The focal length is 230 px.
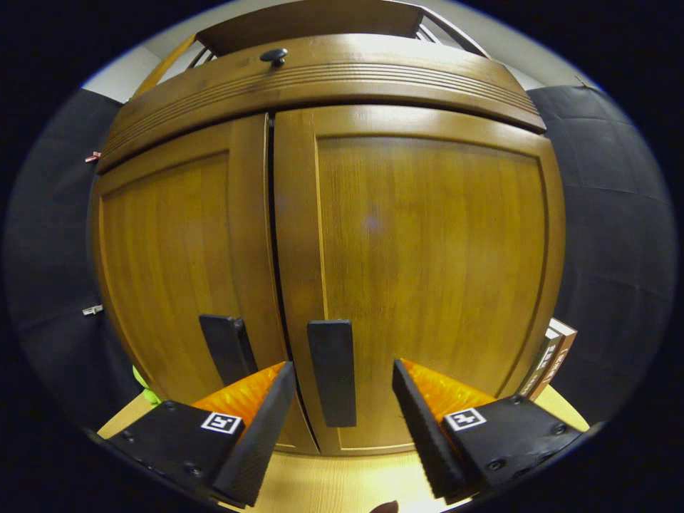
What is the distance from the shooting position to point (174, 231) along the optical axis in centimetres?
16.0

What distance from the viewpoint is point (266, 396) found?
0.095 m

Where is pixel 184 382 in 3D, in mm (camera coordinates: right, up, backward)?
(-202, -182, -196)

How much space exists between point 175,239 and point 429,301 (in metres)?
0.226

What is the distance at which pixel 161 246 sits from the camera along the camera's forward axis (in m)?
0.162

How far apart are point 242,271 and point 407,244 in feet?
0.426

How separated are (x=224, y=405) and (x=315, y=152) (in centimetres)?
19.1

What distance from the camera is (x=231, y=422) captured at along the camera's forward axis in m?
0.059

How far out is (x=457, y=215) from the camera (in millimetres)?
161

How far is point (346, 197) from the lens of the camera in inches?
6.31

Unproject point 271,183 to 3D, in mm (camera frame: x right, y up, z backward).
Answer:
(-54, 64, -161)

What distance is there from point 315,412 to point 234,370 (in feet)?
0.455

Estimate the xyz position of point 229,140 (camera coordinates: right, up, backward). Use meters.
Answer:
(-0.090, 0.107, -0.146)

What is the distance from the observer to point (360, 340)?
0.184 metres

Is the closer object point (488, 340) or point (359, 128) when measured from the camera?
point (359, 128)

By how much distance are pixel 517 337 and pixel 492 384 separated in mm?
82

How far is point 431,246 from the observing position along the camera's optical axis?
0.545ft

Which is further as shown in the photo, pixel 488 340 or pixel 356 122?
pixel 488 340

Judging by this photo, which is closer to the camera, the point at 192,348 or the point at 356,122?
the point at 356,122

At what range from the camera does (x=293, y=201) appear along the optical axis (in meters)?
0.159

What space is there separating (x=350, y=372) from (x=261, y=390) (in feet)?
0.239
